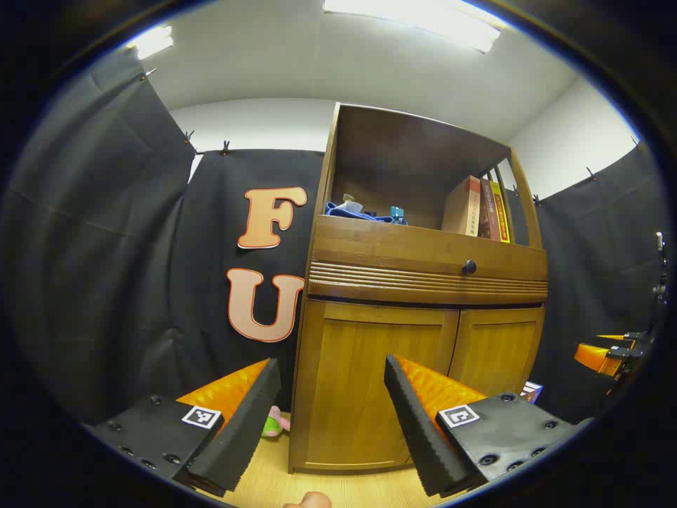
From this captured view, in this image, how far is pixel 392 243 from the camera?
1.212 ft

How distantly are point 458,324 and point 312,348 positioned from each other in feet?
0.854

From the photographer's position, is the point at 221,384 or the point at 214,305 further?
the point at 214,305

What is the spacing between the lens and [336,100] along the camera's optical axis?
6.237 feet

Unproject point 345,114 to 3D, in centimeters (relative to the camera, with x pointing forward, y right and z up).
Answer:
(57.0, 2.5, 48.5)

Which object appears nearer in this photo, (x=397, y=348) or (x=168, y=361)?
(x=397, y=348)

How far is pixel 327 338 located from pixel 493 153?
2.786 feet

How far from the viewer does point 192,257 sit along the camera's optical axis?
2.683ft

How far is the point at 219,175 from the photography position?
0.961 m

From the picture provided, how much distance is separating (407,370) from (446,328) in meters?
0.287

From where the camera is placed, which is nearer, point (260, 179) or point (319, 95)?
point (260, 179)

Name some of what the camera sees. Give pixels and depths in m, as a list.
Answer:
- shoe cabinet (423,282): 0.355 m

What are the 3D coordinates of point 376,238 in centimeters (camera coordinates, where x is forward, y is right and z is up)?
(37.0, 6.4, 3.0)

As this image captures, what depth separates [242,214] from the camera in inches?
35.62

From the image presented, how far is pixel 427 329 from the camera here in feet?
1.135

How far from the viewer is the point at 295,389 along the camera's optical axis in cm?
30.0

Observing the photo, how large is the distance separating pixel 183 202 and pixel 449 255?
108.6cm

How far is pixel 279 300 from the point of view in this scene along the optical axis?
2.688 feet
